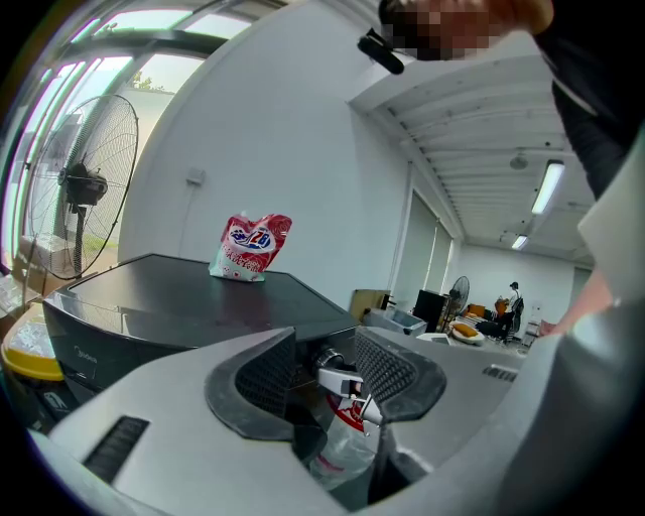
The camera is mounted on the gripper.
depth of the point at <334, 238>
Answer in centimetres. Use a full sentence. The point at <334, 238> lies at roughly 118.9 centimetres from the camera.
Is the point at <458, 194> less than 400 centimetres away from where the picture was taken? yes
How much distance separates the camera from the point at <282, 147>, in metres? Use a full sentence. The point at <282, 147> has a depth from the camera of 0.846 metres.
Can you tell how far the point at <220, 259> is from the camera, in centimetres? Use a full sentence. The estimated depth of the point at <220, 259> from the camera is 39.9 centimetres.
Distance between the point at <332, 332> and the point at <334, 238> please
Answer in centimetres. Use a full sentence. The straight-line distance between the point at <332, 332> and the point at <334, 238> is 97.5 centimetres.
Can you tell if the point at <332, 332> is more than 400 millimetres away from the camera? no
